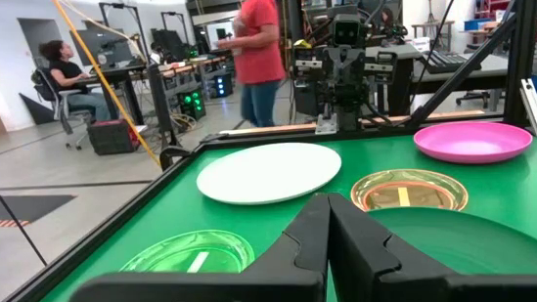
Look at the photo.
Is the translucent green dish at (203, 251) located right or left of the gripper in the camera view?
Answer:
Left.
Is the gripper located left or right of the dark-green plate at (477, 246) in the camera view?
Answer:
Left.
